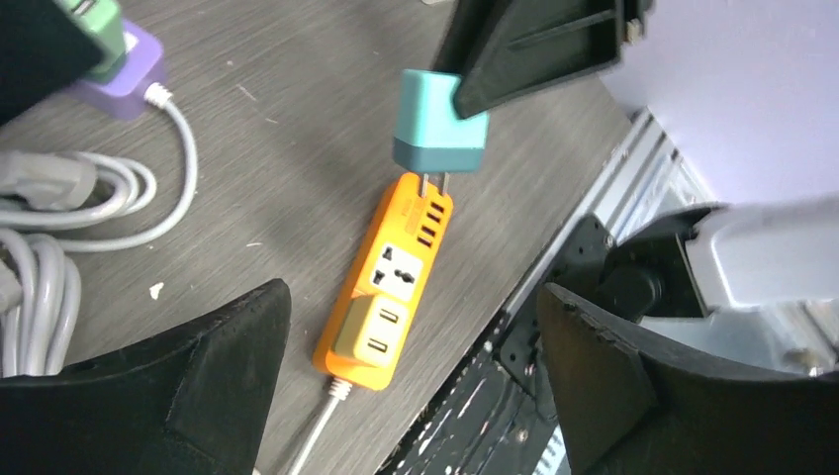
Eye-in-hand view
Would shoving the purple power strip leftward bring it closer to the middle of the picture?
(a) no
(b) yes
a

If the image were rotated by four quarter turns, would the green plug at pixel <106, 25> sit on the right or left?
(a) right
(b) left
b

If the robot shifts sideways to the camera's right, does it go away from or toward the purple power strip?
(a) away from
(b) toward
a

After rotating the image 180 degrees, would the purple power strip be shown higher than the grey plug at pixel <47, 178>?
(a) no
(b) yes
a

